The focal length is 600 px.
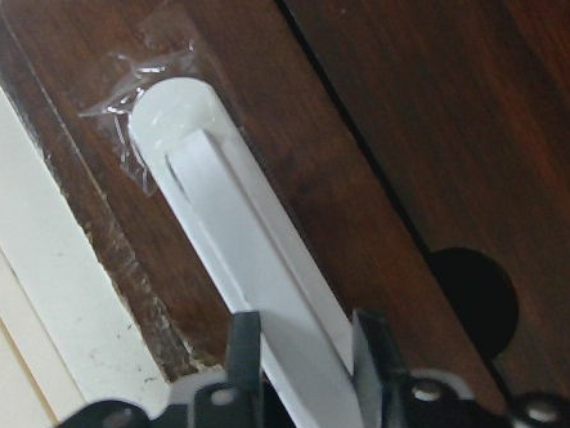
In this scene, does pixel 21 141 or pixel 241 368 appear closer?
pixel 241 368

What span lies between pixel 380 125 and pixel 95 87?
0.307 ft

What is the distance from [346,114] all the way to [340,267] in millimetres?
50

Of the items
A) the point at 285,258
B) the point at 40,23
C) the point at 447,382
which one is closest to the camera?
the point at 447,382

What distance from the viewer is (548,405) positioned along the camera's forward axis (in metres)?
0.109

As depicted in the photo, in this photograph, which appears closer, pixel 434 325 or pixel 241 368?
pixel 241 368

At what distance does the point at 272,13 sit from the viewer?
195mm

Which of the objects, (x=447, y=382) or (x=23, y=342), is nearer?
(x=447, y=382)

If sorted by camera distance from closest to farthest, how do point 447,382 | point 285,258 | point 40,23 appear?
point 447,382 → point 285,258 → point 40,23

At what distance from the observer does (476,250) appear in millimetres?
199

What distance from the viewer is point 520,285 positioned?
200 millimetres

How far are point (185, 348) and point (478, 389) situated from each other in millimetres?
95

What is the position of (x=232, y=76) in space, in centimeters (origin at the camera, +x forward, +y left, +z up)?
(19.5, 1.7, 4.5)

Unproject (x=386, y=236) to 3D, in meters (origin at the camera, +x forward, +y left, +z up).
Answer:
(0.198, -0.033, -0.007)

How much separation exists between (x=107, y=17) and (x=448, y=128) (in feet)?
0.385

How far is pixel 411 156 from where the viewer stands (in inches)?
7.80

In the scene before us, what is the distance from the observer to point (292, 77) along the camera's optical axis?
0.196 meters

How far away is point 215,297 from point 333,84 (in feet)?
0.260

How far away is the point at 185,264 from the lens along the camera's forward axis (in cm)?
19.5

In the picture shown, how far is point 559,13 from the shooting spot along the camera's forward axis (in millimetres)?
198

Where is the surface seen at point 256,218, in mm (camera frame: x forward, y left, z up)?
(155, 7, -1)

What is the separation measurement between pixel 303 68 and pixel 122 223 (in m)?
0.077

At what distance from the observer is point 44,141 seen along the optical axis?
0.192 meters
